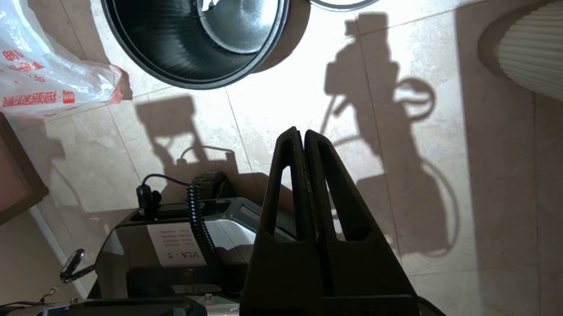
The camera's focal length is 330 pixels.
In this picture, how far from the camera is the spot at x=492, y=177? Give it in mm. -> About 738 millimeters from the camera.
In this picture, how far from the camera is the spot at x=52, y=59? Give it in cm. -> Approximately 60.2 centimeters.
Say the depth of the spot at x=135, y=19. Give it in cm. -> It's about 48.7 centimeters away.
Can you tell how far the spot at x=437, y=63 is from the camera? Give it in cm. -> Estimated at 66.4 centimeters.
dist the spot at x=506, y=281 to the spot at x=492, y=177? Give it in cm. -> Looks like 29.7 centimeters.
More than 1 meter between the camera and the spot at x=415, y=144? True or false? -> False
